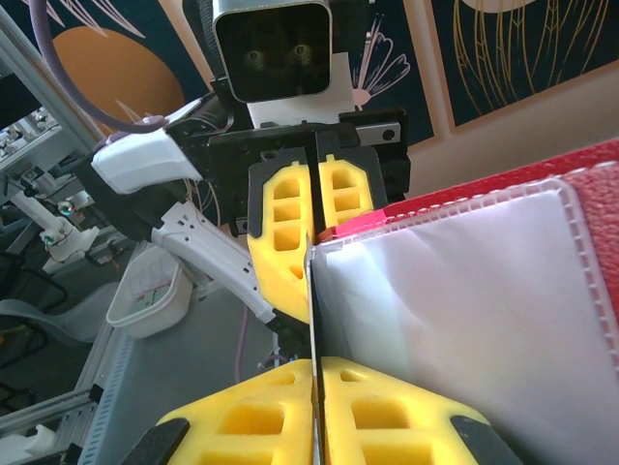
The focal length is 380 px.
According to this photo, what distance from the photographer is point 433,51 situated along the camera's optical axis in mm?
657

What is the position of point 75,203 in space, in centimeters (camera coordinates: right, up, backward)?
(-72.5, 10.1, -117.8)

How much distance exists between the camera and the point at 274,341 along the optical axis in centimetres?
67.4

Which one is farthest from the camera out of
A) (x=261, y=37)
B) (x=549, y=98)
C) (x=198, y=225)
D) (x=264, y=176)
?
(x=549, y=98)

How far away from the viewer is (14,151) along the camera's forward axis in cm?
77.8

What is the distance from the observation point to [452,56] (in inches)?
26.17

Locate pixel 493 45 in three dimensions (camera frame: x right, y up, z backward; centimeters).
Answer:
(32.2, 33.4, -66.1)

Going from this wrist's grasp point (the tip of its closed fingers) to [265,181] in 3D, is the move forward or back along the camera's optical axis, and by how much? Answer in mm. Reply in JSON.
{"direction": "forward", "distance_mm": 70}

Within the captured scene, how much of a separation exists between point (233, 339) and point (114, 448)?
0.262 m

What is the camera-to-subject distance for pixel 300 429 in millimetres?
60

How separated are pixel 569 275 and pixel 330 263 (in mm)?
48

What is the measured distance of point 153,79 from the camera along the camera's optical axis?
636 mm

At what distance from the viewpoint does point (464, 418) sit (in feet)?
0.203

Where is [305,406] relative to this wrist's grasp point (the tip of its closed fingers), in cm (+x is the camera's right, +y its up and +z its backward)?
(-0.3, 0.5, 2.6)

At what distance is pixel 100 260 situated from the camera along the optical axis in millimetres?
1239

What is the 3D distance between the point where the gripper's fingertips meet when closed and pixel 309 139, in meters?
0.120

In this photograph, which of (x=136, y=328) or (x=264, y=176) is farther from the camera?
(x=136, y=328)

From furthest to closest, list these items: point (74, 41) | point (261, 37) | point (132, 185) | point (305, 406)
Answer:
point (74, 41), point (132, 185), point (261, 37), point (305, 406)

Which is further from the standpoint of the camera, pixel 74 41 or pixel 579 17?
pixel 579 17

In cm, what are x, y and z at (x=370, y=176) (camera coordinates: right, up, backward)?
(2.6, 2.5, -16.0)

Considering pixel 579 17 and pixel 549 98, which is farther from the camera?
pixel 549 98

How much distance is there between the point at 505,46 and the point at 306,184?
686mm

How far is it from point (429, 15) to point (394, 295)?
0.684 metres

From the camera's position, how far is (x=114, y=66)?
24.35 inches

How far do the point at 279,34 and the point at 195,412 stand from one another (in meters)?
0.127

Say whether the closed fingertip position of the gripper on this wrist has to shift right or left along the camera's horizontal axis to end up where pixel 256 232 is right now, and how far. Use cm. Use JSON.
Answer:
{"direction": "left", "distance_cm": 2.3}

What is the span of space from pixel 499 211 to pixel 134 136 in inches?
15.38
